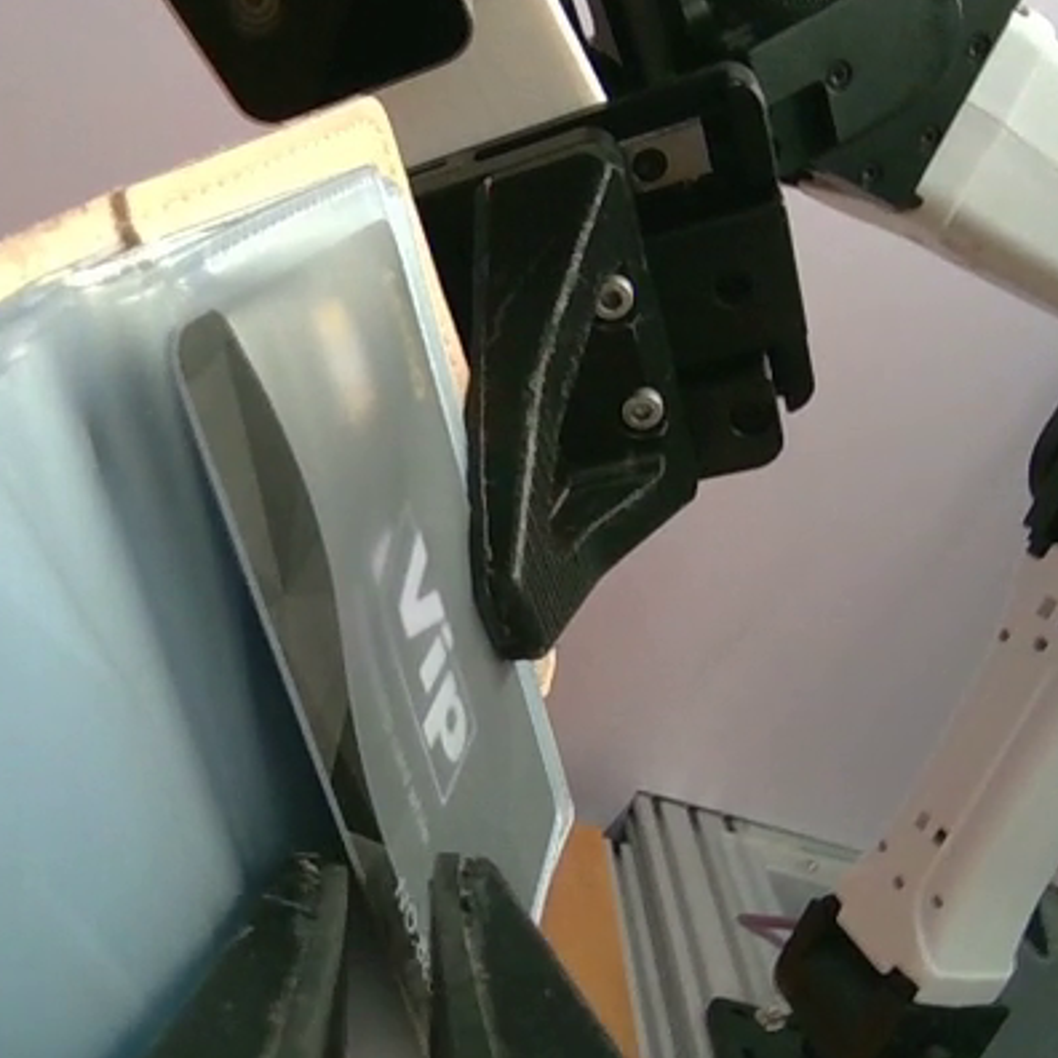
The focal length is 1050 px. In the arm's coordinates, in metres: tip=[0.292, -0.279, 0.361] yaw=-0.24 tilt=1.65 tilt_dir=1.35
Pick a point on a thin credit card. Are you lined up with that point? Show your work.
Thin credit card: pixel (313, 391)
Spot straight below the gripper: (385, 916)
Error right in the picture: about -0.017 m
Error up in the picture: about 0.019 m
Picture right, in the arm's axes = (cos(yaw), sin(yaw)) = (cos(-0.24), sin(-0.24)) = (0.971, -0.238)
Picture up, in the arm's axes = (-sin(yaw), cos(yaw)) = (0.238, 0.971)
Move = error right * picture right + error up * picture up = -0.017 * (0.971, -0.238) + 0.019 * (0.238, 0.971) = (-0.012, 0.022) m
New position = tip + move = (0.292, -0.279) + (-0.012, 0.022) = (0.280, -0.257) m
Length of the move = sqrt((-0.012)^2 + 0.022^2) = 0.025 m
Lined up (within 0.02 m)? 0.025 >= 0.02, so no
